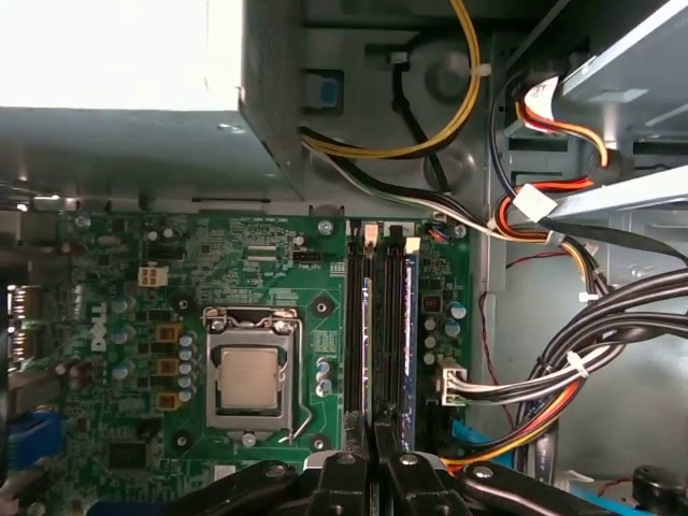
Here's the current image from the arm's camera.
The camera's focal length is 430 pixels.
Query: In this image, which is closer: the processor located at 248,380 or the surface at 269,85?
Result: The surface at 269,85.
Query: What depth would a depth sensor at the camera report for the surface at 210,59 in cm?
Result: 8.8 cm.
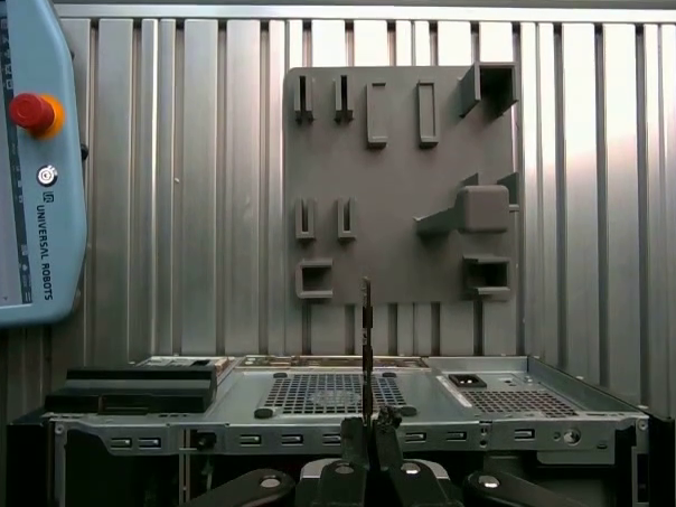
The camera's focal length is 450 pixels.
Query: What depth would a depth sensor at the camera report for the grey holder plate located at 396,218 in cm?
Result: 40.4 cm.
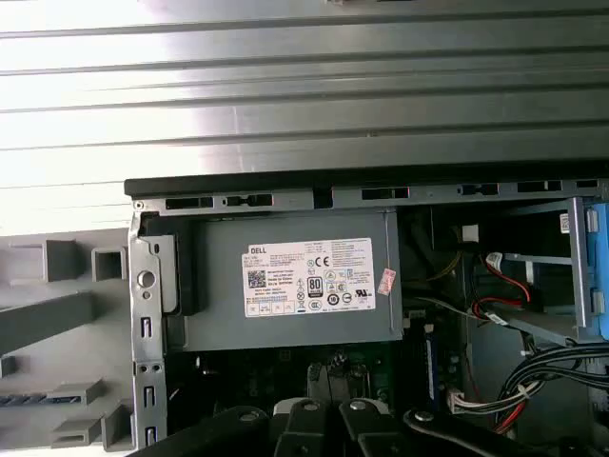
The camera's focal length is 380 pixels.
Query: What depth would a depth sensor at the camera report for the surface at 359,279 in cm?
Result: 22.4 cm.
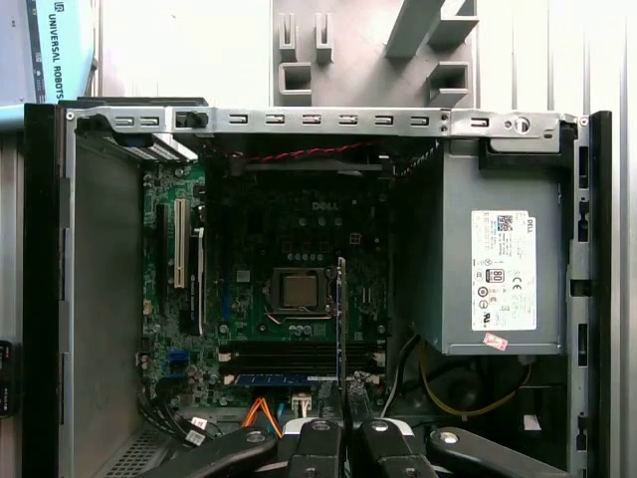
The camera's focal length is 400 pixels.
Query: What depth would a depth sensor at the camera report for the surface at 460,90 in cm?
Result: 36.9 cm.
